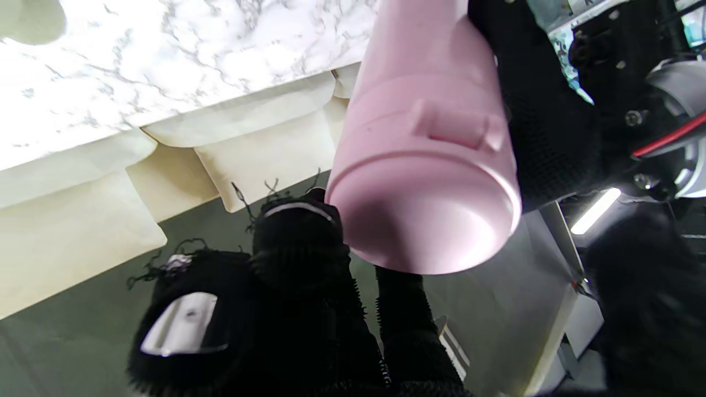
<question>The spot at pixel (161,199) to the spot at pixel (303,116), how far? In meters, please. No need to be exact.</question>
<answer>0.35 meters</answer>
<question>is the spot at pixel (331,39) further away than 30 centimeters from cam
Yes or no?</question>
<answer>yes</answer>
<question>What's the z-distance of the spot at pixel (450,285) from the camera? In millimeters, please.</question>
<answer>890 millimeters</answer>
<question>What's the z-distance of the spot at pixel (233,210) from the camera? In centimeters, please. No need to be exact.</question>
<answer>62 centimeters</answer>
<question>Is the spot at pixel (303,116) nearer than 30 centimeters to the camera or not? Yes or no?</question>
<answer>no</answer>
